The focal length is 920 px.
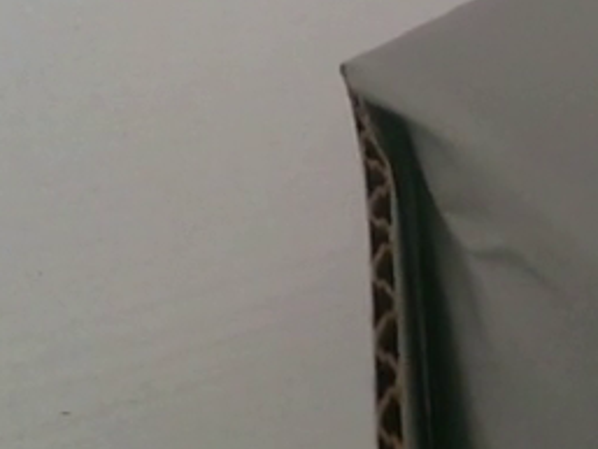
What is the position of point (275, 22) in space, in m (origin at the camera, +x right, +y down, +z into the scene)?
(-0.004, -0.037, 0.167)

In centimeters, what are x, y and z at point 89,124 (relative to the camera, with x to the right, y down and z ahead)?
(-3.5, -1.7, 15.8)

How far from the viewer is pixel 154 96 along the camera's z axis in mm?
161

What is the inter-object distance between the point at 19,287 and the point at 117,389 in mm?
22

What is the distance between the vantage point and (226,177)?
0.159m

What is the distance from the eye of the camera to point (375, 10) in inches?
6.73

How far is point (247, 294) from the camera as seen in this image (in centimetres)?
15.5

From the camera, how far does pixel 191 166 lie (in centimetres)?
15.9

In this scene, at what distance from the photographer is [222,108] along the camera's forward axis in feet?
0.531

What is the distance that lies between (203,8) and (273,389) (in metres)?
0.068

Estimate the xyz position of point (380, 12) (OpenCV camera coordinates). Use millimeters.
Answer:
(15, -40, 171)

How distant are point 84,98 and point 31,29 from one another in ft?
0.050

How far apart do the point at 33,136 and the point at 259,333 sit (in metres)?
0.049

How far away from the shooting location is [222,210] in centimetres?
15.8

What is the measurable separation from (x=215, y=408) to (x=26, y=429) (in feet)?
0.092

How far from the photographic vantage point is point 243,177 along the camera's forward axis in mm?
159

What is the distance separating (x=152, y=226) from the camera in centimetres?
15.5

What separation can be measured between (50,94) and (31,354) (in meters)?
0.043
